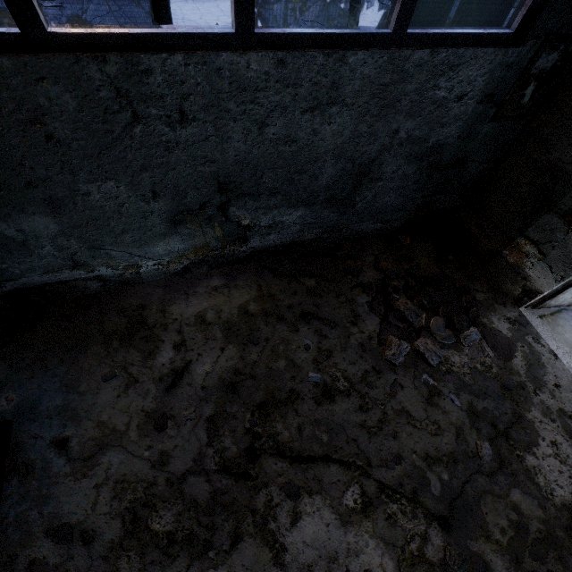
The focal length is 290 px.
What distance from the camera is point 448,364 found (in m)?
3.74

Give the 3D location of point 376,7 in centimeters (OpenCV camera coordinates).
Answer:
(391, -1199, 1232)

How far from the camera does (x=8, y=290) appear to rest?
131 inches

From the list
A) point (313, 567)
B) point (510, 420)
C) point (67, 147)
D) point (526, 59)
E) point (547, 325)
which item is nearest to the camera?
point (67, 147)

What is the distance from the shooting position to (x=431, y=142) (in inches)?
136

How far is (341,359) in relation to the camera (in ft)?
11.9

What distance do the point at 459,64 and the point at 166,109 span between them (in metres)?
2.75

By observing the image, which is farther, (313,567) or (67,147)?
(313,567)

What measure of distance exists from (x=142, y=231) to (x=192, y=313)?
47.1 inches

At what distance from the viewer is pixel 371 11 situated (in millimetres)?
11977

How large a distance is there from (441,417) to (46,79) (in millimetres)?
4752

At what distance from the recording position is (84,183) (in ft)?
8.46

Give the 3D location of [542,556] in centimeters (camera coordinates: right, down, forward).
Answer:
(249, 262, 277)

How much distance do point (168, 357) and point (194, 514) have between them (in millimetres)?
1590

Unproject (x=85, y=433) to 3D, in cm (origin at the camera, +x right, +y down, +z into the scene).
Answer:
(-208, 153, 296)

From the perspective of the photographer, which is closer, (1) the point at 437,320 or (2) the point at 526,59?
(2) the point at 526,59

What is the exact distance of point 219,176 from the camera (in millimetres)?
2943

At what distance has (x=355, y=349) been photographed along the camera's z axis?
3734 mm

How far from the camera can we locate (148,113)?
7.46 ft

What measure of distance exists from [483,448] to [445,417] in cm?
45

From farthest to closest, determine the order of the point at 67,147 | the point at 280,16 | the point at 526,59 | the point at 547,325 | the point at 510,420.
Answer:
the point at 280,16, the point at 547,325, the point at 510,420, the point at 526,59, the point at 67,147

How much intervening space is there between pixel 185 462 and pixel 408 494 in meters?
2.31

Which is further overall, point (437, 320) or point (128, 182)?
point (437, 320)
